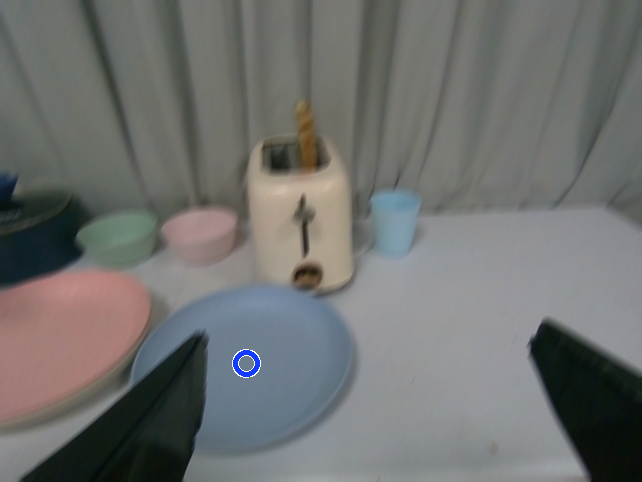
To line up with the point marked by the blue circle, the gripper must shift left.
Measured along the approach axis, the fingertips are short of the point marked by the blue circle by 23.5 centimeters.
